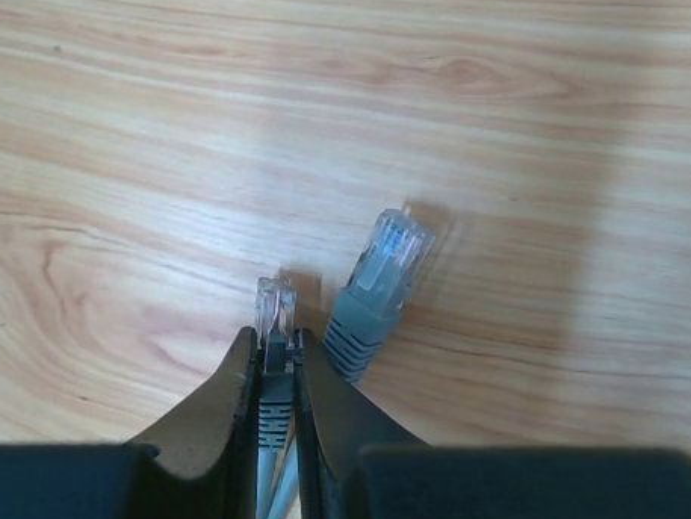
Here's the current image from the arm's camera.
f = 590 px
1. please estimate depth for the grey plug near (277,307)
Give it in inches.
5.7 inches from the camera.
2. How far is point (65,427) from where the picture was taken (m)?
0.186 meters, roughly.
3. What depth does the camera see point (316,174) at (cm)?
I'd estimate 14.2 centimeters.
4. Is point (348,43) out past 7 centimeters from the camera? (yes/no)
Yes
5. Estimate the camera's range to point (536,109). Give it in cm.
I'd estimate 12.5 centimeters.
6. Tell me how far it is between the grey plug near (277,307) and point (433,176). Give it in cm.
About 4.8 centimeters, straight-line.
